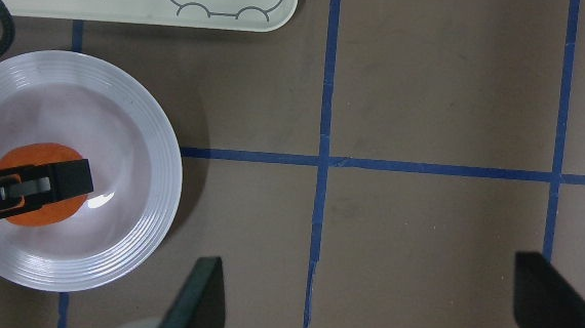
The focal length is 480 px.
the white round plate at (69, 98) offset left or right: left 0.254 meters
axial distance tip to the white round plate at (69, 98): 0.284 meters
